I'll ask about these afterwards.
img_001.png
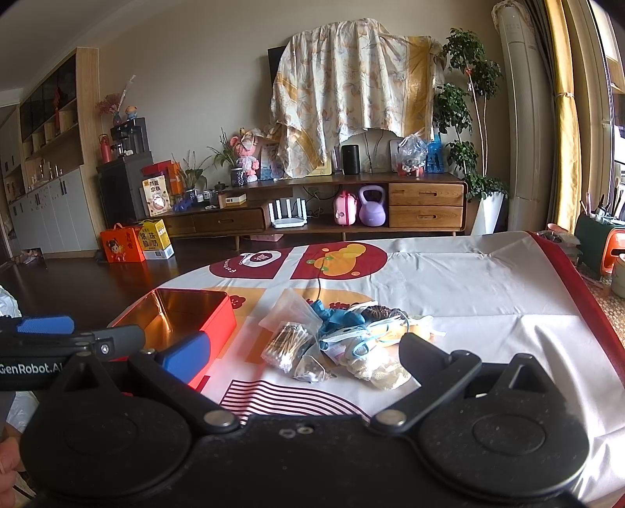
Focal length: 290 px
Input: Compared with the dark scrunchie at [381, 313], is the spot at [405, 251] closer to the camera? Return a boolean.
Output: false
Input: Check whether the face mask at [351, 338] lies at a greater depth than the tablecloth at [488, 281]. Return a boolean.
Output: false
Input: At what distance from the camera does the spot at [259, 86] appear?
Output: ~187 centimetres
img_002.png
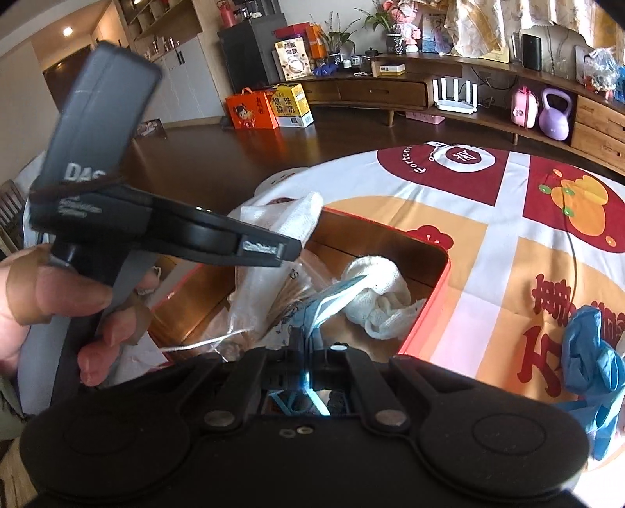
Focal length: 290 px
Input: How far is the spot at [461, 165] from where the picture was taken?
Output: ~37 centimetres
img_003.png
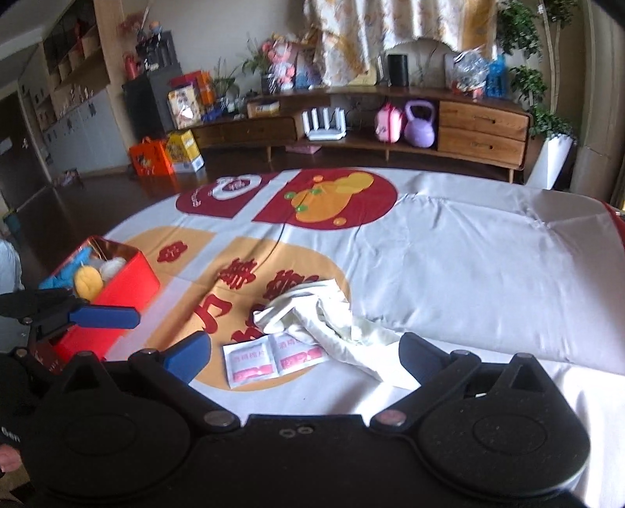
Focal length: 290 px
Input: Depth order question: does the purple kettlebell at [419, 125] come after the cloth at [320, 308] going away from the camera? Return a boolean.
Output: true
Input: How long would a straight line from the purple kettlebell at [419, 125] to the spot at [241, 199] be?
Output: ~127 centimetres
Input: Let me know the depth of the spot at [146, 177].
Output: ~223 centimetres
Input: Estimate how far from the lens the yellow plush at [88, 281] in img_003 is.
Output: ~32 centimetres
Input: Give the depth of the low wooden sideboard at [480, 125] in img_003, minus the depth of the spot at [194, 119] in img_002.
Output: -162 centimetres
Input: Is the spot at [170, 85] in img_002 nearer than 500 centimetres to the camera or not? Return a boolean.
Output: true
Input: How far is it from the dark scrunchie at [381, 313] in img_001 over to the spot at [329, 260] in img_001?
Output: ~33 centimetres
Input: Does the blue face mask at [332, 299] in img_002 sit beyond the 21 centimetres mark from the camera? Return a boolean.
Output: false
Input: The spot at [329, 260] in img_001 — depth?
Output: ~71 centimetres
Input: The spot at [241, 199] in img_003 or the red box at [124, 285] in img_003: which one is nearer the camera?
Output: the red box at [124, 285] in img_003
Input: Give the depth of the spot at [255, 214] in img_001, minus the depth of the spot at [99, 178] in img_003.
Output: -70 centimetres
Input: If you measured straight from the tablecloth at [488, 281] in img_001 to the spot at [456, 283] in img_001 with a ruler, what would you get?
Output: ~8 centimetres
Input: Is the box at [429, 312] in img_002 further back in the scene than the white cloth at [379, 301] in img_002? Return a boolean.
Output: false
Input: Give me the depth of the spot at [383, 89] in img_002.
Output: ~144 centimetres
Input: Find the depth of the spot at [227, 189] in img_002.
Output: ~156 centimetres
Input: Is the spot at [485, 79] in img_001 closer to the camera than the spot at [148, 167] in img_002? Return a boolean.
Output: true
